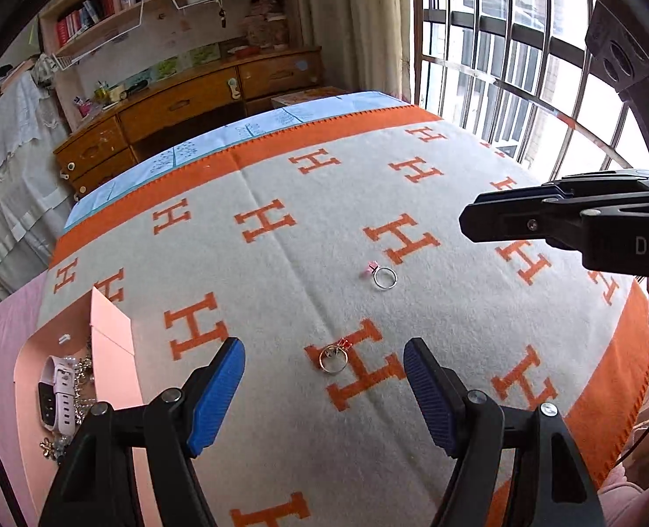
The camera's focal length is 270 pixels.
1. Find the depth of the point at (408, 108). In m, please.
~0.410 m
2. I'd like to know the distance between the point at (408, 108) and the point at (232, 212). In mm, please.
~370 mm
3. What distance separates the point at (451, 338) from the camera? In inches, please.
~6.0 in
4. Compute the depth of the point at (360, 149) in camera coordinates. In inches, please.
~12.1 in
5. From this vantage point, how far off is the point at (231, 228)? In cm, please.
~23.3 cm
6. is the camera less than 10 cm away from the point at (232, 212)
no
